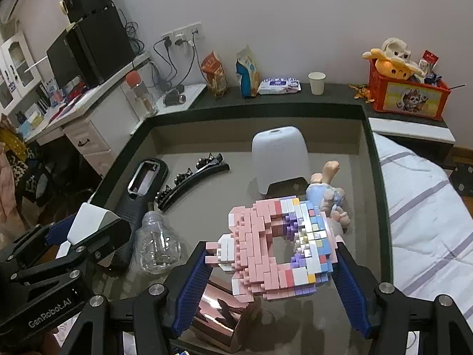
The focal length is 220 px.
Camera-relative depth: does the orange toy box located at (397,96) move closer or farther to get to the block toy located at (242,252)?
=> closer
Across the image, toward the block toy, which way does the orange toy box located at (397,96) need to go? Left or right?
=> left
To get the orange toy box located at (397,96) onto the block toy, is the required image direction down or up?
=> down
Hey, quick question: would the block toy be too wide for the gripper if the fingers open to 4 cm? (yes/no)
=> Yes
